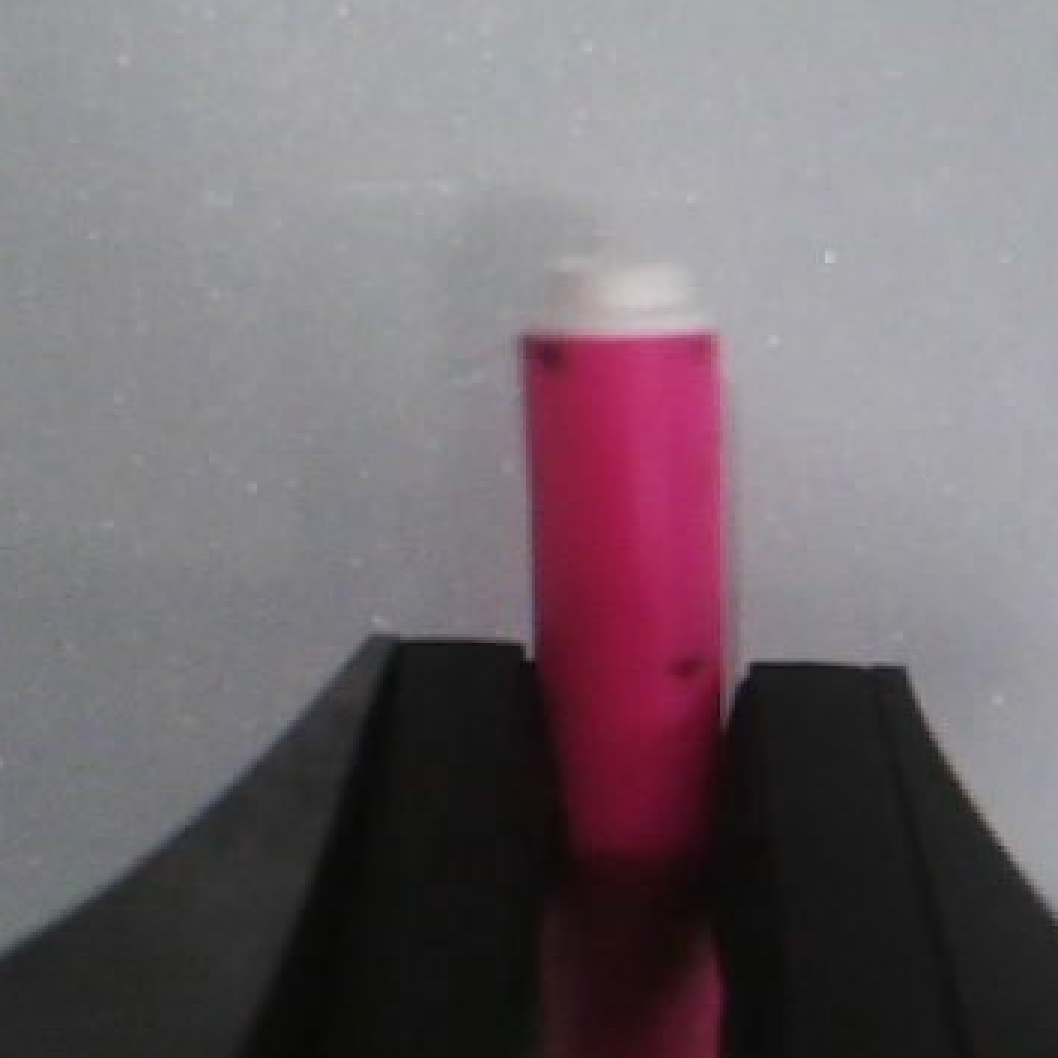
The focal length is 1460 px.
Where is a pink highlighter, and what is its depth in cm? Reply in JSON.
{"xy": [617, 360], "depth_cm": 10.1}
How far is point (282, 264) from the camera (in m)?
0.136
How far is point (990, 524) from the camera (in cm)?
14.2
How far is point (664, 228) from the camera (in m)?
0.137
